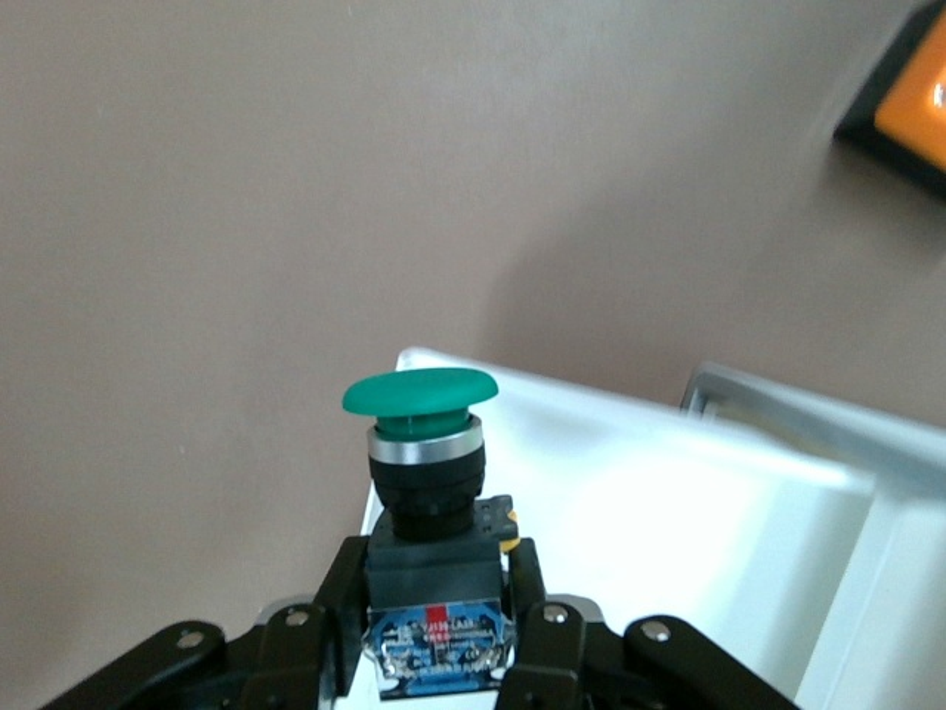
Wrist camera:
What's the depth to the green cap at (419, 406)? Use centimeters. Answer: About 13.8 centimeters.
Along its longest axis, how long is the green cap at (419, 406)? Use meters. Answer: About 0.036 meters.
